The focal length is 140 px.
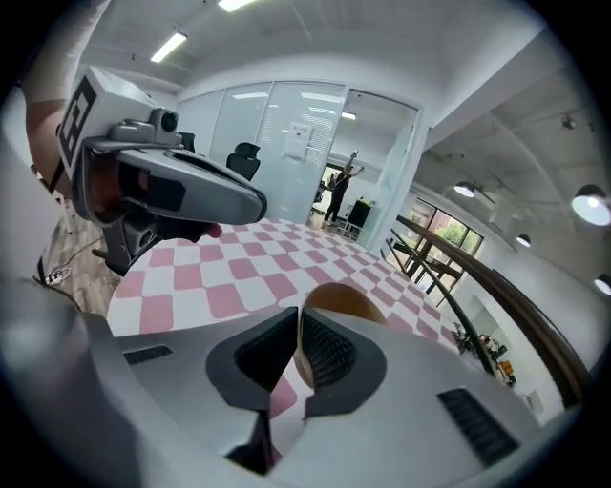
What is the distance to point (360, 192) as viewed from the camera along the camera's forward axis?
3.918 metres

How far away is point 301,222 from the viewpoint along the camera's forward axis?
203.9 centimetres

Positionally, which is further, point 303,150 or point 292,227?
point 303,150

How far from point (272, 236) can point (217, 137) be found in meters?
2.765

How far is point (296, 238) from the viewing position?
643 mm

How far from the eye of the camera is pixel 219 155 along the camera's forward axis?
2.191 metres

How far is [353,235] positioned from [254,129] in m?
2.861

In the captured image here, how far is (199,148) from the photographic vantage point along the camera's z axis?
2.304m

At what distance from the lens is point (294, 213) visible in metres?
2.030

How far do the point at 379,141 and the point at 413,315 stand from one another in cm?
428.2

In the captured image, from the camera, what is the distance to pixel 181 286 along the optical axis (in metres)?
0.249

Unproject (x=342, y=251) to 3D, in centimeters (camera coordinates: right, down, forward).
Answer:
(18.1, 5.3, 65.5)

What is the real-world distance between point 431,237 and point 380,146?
11.583 ft

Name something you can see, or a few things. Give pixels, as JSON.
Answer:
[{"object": "bowl", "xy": [339, 299]}]

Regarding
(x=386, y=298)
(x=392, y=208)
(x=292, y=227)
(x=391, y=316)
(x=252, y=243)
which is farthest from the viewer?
(x=392, y=208)

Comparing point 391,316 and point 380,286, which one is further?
point 380,286

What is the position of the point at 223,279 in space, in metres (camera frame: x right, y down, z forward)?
(-0.187, 0.095, 0.312)

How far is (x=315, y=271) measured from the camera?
0.453 meters
